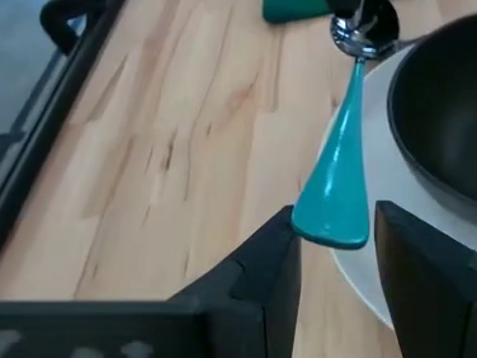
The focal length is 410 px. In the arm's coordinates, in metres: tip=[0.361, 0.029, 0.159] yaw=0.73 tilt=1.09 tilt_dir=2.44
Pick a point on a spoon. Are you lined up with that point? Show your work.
Spoon: at (329, 215)
Spot straight below the gripper: (336, 220)
Error right in the image: about 0.000 m
Error up in the image: about -0.004 m
Image right, in the arm's axes = (cos(yaw), sin(yaw)) = (cos(0.73), sin(0.73)) = (0.745, 0.667)
Image up, in the arm's axes = (-sin(yaw), cos(yaw)) = (-0.667, 0.745)
Move = error right * image right + error up * image up = 0.000 * (0.745, 0.667) + (-0.004) * (-0.667, 0.745) = (0.003, -0.003) m
Target = tip + move = (0.361, 0.029) + (0.003, -0.003) = (0.364, 0.026) m
Distance to move = sqrt(0.003^2 + (-0.003)^2) = 0.004 m
Lined up (within 0.02 m)? 0.004 < 0.02, so yes
